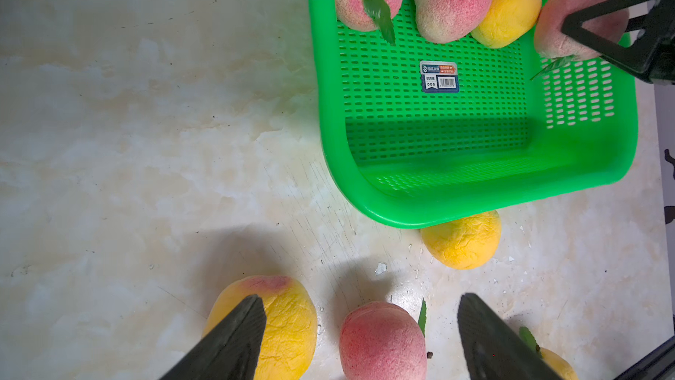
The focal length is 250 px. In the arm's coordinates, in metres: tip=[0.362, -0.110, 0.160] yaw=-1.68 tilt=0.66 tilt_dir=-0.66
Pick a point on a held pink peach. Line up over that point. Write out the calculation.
Held pink peach: at (554, 11)
Going straight down, the gripper lands at: (297, 241)
Error right in the image ≈ 0.244 m
Error up in the image ≈ 0.216 m
Image right, in the arm's axes = (cos(yaw), sin(yaw)) = (cos(-1.68), sin(-1.68)) = (-0.109, -0.994)
Image up, in the arm's axes = (-sin(yaw), cos(yaw)) = (0.994, -0.109)
Move = error right × image right + error up × image up = 0.244 × (-0.109, -0.994) + 0.216 × (0.994, -0.109) = (0.188, -0.266) m
New position = tip + move = (0.362, -0.110) + (0.188, -0.266) = (0.550, -0.376) m
Length of the move = √(0.188² + (-0.266)²) = 0.326 m
Already lined up (within 0.02 m)? 0.326 ≥ 0.02, so no
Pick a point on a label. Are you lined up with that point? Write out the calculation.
Label: at (439, 76)
Going straight down, the gripper lands at: (297, 241)
Error right in the image ≈ 0.157 m
Error up in the image ≈ 0.167 m
Image right, in the arm's axes = (cos(yaw), sin(yaw)) = (cos(-1.68), sin(-1.68)) = (-0.109, -0.994)
Image up, in the arm's axes = (-sin(yaw), cos(yaw)) = (0.994, -0.109)
Move = error right × image right + error up × image up = 0.157 × (-0.109, -0.994) + 0.167 × (0.994, -0.109) = (0.149, -0.174) m
New position = tip + move = (0.362, -0.110) + (0.149, -0.174) = (0.511, -0.284) m
Length of the move = √(0.149² + (-0.174)²) = 0.229 m
Lined up (within 0.02 m)? 0.229 ≥ 0.02, so no
